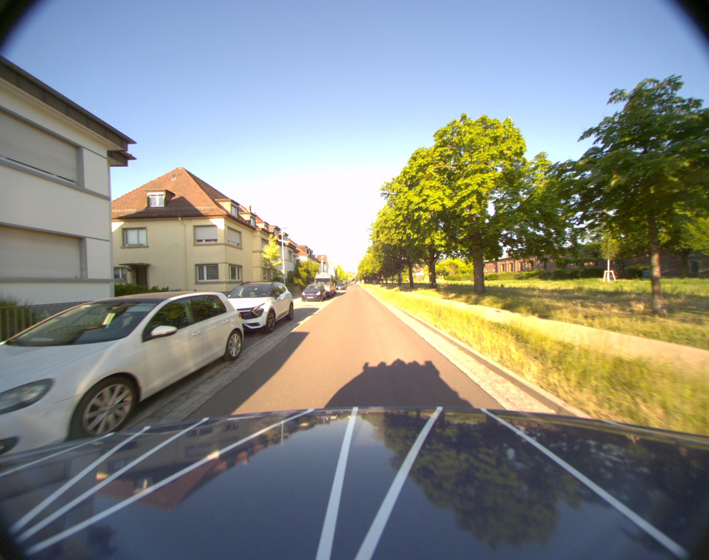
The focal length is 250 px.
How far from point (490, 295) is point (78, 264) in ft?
58.7

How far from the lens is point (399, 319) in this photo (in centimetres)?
960

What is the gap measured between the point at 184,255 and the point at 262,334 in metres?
16.2

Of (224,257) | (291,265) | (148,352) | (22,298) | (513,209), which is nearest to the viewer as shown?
(148,352)

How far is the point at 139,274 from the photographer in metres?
19.6

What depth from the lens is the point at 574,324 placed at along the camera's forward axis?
6609 mm

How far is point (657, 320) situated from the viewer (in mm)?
5836

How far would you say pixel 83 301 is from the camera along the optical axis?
27.5ft

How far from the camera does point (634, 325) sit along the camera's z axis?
573 centimetres

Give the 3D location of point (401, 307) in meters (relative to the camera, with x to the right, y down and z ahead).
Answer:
(2.40, 1.30, 13.24)

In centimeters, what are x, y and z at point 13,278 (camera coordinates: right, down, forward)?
(-931, -13, 676)

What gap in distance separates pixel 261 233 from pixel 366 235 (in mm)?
16718

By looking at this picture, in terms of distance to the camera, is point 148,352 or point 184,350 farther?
point 184,350

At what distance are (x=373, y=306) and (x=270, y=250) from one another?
57.8 feet

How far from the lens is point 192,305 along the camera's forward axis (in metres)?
4.38

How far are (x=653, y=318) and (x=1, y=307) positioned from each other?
1547 centimetres

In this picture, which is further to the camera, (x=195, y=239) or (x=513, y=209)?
(x=195, y=239)

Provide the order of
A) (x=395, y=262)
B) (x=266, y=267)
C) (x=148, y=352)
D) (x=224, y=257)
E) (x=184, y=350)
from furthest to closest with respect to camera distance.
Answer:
(x=395, y=262) > (x=266, y=267) > (x=224, y=257) > (x=184, y=350) > (x=148, y=352)

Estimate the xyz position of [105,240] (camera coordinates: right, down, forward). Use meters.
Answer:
(-9.18, -1.56, 9.11)

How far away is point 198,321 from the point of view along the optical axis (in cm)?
425

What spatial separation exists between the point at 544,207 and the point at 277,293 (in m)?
12.1

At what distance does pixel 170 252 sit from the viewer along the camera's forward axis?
63.4ft

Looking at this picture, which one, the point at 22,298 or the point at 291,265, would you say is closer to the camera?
the point at 22,298
